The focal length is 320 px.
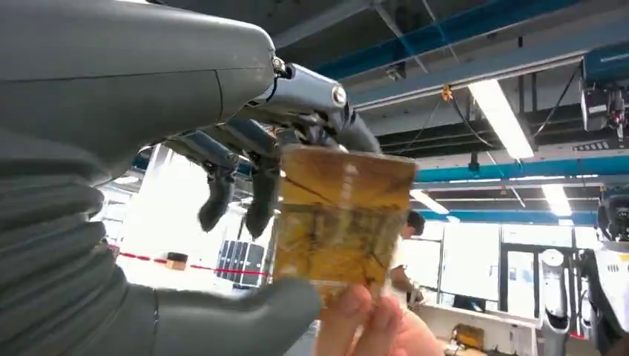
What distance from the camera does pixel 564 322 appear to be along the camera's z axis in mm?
1500
